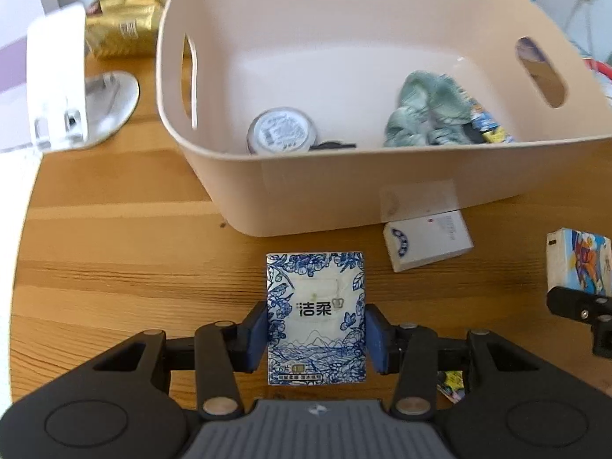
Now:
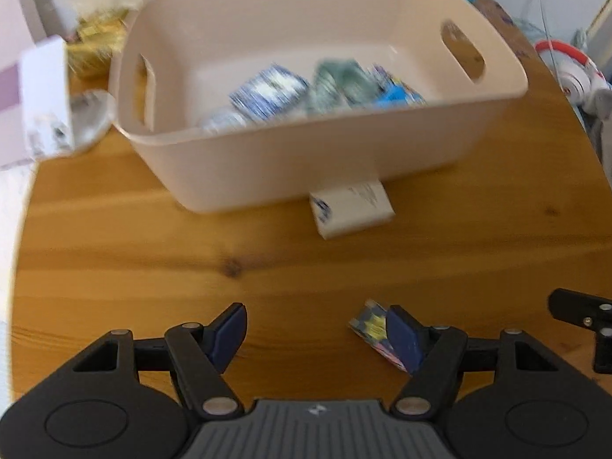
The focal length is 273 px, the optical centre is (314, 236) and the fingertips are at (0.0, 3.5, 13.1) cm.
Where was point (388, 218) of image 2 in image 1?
[467, 251]
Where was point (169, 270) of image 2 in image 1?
[207, 303]
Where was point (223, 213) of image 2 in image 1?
[280, 237]
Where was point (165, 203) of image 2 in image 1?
[205, 219]
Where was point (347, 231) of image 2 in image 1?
[421, 263]
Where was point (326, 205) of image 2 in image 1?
[403, 236]
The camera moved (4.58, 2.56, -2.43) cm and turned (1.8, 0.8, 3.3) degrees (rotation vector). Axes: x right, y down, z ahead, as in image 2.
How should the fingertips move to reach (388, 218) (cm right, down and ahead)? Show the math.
Match in image 1: (467, 251)
Lens distortion: too large to triangulate
Estimated depth ≈ 19.6 cm
Right of the camera ≈ 5.5 cm
Down from the camera ≈ -1.3 cm
From the fingertips = (right, down, depth) − fingertips = (5.5, -1.3, 19.6) − (0.0, 3.5, 13.1) = (5.5, -4.8, 6.5) cm
Is that point where the fingertips would close? no
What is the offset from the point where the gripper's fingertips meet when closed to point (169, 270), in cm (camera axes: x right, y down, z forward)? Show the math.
Match in image 1: (207, 303)
Lens distortion: large, but it mostly cancels out here
Without the rotation = (207, 303) rotated by (-1.8, -0.8, -3.3) degrees = (206, 319)
Disparity in y = 319 − 270 = 49 px
Pixels from centre = 319 − 236 = 83 px
Depth = (focal length × move down − pixels from centre × move ahead) / disparity = (273 × 2.56 − 83 × (-2.43)) / 49 = (698.88 − (-201.69)) / 49 = 900.57 / 49 = 18.4 cm
Right of the camera ≈ -11.0 cm
Down from the camera ≈ 2.6 cm
From the fingertips = (right, down, depth) − fingertips = (-11.0, 2.6, 18.4) − (0.0, 3.5, 13.1) = (-11.0, -0.9, 5.3) cm
Is that point where the fingertips would close? no
